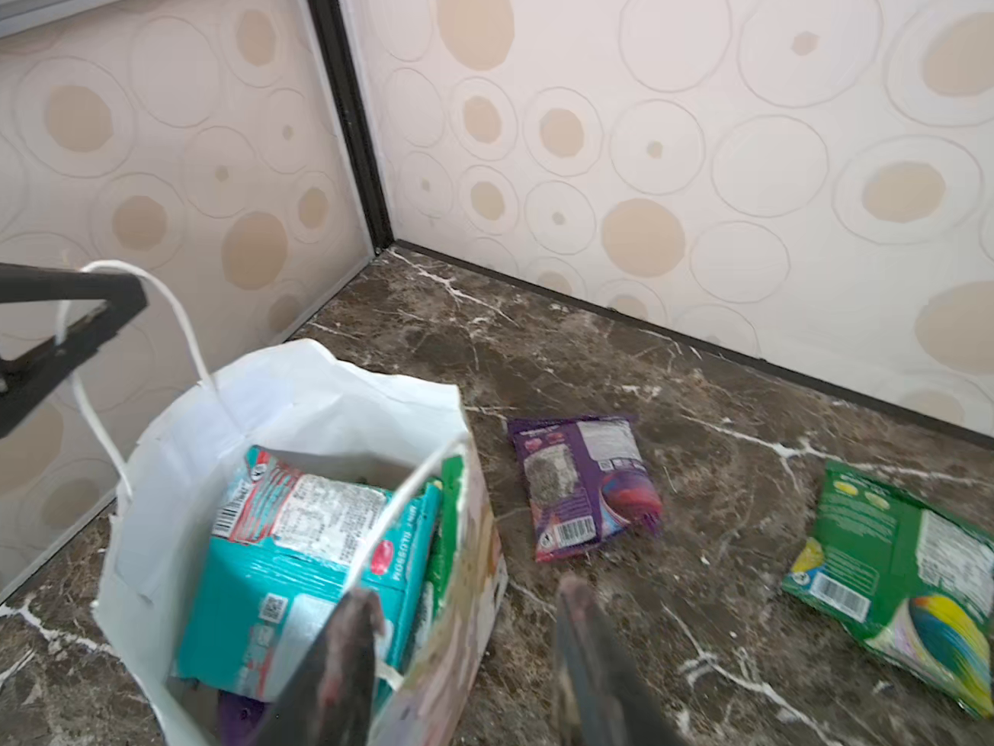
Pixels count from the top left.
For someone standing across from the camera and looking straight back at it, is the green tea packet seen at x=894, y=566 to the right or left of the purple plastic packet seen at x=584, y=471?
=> left
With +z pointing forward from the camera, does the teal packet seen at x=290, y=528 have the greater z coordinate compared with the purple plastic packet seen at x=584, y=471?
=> no
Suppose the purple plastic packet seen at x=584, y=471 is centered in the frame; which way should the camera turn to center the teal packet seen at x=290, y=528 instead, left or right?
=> left
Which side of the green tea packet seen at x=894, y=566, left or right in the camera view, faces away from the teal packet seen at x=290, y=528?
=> right
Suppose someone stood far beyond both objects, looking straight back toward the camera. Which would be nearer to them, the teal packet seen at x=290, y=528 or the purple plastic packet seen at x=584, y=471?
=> the purple plastic packet
